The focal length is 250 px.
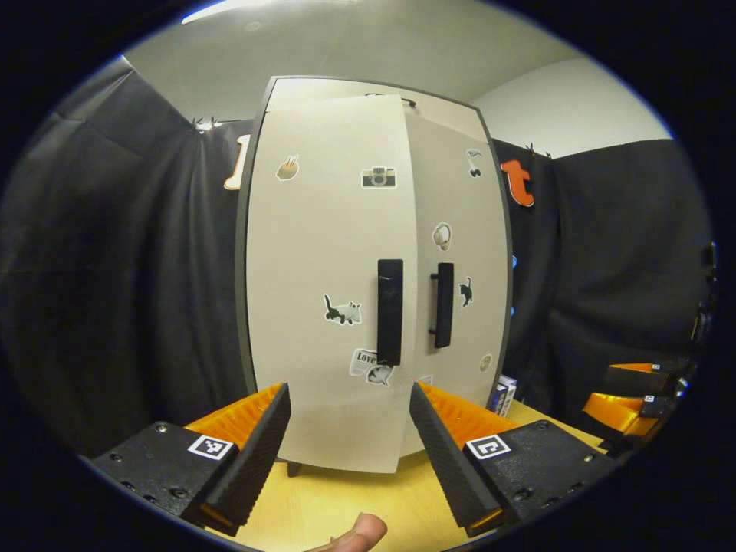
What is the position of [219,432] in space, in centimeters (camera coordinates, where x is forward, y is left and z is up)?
(7.3, 6.5, -8.1)

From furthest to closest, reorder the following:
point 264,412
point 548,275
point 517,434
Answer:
point 548,275 → point 264,412 → point 517,434

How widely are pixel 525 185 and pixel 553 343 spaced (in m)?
0.754

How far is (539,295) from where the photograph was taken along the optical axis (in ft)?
2.565

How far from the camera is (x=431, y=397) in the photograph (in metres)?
0.123

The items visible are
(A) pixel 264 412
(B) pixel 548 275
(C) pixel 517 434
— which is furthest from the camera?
(B) pixel 548 275

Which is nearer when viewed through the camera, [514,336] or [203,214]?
[203,214]

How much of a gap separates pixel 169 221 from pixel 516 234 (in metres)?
1.144

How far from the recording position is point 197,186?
55.5 centimetres

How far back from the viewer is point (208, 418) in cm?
8.1

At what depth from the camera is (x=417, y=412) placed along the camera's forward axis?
0.123 meters

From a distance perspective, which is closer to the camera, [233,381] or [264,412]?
[264,412]

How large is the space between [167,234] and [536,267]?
4.115ft

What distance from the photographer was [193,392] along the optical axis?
557mm

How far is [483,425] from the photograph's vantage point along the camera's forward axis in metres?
0.086

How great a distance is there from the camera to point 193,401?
55.4cm

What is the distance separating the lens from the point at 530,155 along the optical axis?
29.31 inches

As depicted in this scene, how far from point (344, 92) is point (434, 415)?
0.408 meters

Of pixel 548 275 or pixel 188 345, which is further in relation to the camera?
pixel 548 275

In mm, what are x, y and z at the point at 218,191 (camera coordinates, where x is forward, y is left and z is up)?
(580, 435, 286)

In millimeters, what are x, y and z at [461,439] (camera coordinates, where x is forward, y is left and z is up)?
(79, -43, -81)

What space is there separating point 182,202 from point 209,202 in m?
0.092

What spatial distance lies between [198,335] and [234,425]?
2.167 feet
